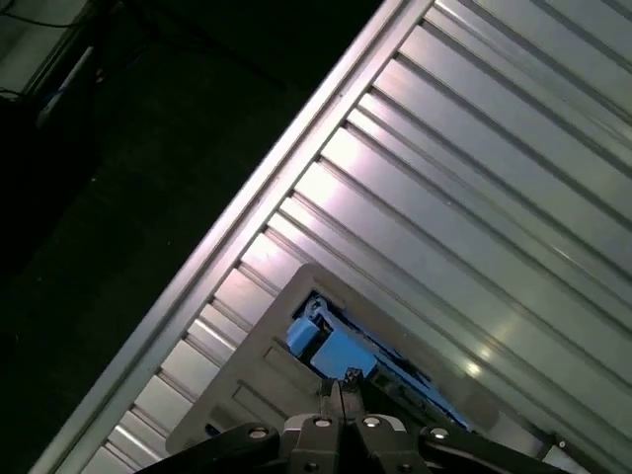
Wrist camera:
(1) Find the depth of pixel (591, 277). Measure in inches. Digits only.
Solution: 13.8
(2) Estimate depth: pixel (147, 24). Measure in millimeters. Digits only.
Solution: 1048
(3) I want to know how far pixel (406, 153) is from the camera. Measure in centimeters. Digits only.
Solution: 35.3
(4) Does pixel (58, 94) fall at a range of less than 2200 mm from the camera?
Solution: Yes
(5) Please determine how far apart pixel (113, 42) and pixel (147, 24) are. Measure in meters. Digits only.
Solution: 0.188
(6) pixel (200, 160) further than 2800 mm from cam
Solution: No
